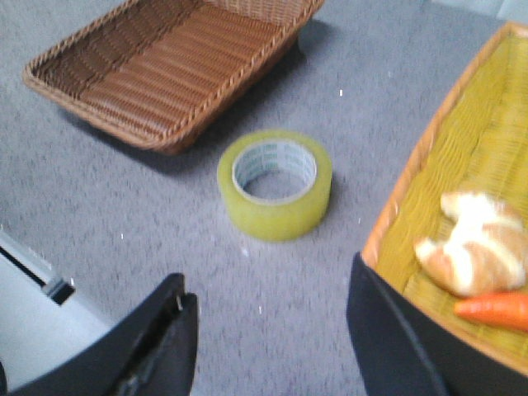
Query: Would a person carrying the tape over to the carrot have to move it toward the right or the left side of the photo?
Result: right
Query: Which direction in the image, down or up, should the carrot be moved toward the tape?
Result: up
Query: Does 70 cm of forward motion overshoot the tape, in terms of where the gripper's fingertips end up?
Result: yes
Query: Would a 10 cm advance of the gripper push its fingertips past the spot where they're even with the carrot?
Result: no
